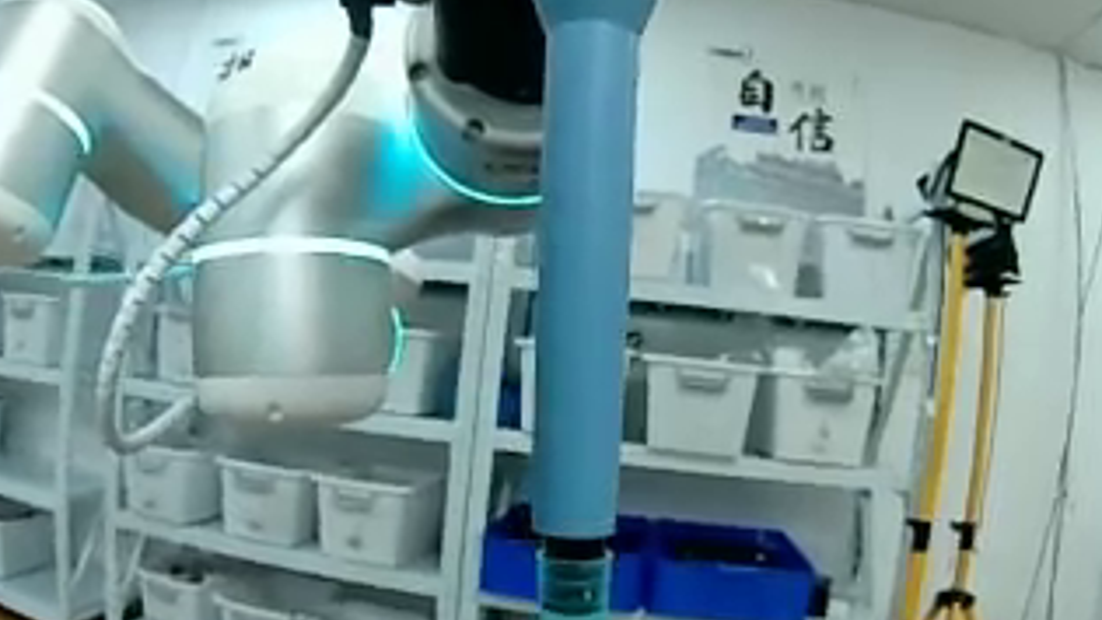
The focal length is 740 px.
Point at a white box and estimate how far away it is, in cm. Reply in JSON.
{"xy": [379, 516], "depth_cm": 191.9}
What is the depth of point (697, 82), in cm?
239.8
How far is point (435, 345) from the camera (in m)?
1.984
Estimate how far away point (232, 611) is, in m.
1.945
